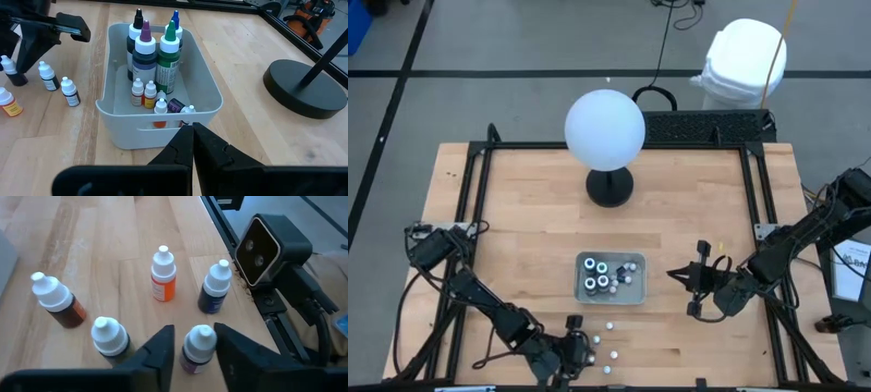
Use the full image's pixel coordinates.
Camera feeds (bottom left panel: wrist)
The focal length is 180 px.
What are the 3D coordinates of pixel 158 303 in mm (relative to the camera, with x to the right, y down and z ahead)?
(-13, 8, 154)

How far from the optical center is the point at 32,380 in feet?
0.118

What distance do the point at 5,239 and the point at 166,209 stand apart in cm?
17.8

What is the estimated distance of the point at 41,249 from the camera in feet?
0.612

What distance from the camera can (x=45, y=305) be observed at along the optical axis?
110 millimetres

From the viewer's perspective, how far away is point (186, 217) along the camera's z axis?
23.9 cm

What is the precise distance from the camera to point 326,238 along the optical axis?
162.3 centimetres

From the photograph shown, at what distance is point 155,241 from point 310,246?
144mm

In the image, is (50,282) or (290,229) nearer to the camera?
(50,282)

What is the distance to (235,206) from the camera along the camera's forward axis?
56.8 cm

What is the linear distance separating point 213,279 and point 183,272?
2.41 inches

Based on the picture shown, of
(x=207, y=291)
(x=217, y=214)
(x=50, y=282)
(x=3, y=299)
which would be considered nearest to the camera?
(x=50, y=282)

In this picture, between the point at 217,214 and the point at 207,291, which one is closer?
the point at 207,291

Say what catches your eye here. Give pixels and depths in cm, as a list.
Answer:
- purple-tinted bottle (198, 348): 8.8 cm
- bench (108, 227): 21.6 cm

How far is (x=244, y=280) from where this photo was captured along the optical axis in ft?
0.537

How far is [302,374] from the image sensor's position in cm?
4.1

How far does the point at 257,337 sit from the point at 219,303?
0.041m

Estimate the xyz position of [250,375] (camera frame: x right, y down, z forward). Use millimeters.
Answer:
(28, 30, 64)
